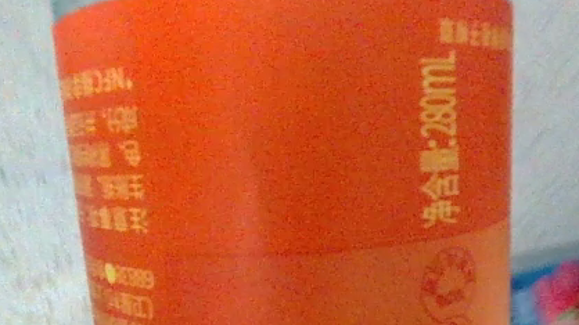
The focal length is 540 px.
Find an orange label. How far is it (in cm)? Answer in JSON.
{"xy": [290, 141], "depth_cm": 5.0}
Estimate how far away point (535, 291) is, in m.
0.29
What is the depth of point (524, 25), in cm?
40.0
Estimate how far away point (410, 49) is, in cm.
5.1
